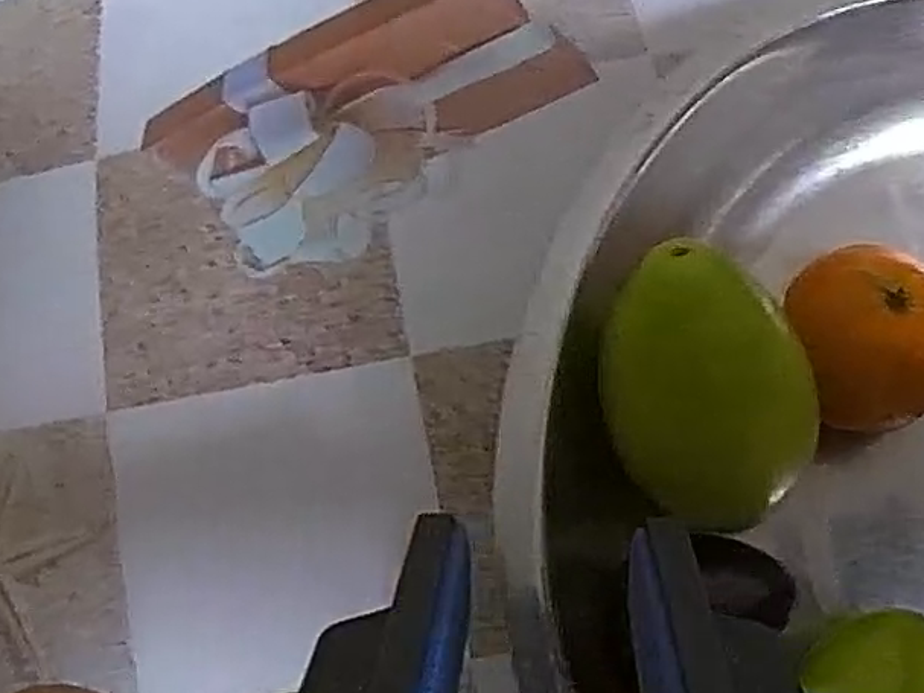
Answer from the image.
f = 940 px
Operator: Before the grasp: does the green mango located at column 704, row 375 fit within a 10 cm grip aperture? Return a boolean.
Robot: true
Operator: Please report the distance between the lens and the green mango located at column 704, row 375. Answer in cm.
Robot: about 14.7 cm
